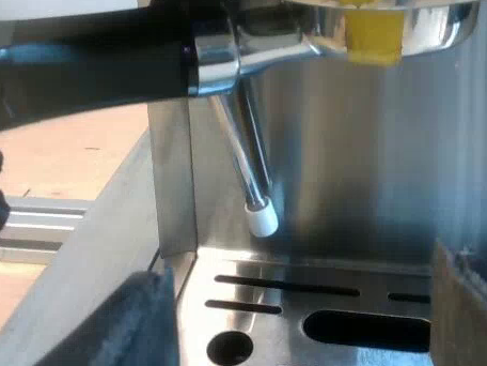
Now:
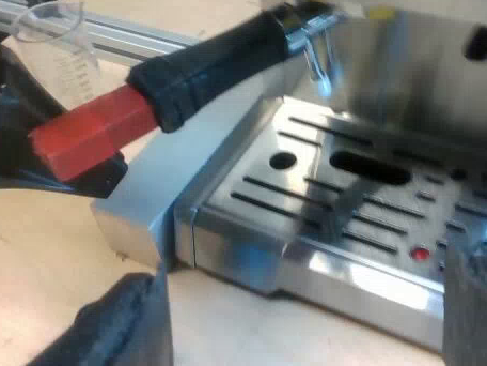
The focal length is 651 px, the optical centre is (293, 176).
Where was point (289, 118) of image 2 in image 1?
[218, 277]
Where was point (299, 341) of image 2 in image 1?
out of view
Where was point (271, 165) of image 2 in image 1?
[213, 360]
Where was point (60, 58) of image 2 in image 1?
out of view
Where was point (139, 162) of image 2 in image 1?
out of view
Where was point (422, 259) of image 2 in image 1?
out of view
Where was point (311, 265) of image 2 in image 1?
out of view
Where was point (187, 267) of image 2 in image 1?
out of view
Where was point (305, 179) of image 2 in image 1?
out of view
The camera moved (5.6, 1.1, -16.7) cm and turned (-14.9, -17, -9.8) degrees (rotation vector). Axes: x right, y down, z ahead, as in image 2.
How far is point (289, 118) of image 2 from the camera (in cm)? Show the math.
Same point in image 1: (218, 277)
Lens distortion: small
With the camera's turn undone = (218, 277) rotated by (14.9, 17, 9.8) degrees = (411, 109)
Parallax in x = 411 - 289 = 122 px
Pixels from centre = 411 - 293 = 118 px
Depth = (focal length * move right - pixels from centre * move ahead) / parallax = (651 * 5.6 - 118 * (-16.7)) / 122 = (3645.6 - (-1970.6)) / 122 = 5616.2 / 122 = 46.0 cm
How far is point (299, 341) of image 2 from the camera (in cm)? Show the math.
Same point in image 1: out of view, so can't triangulate
Depth ~ 40.7 cm
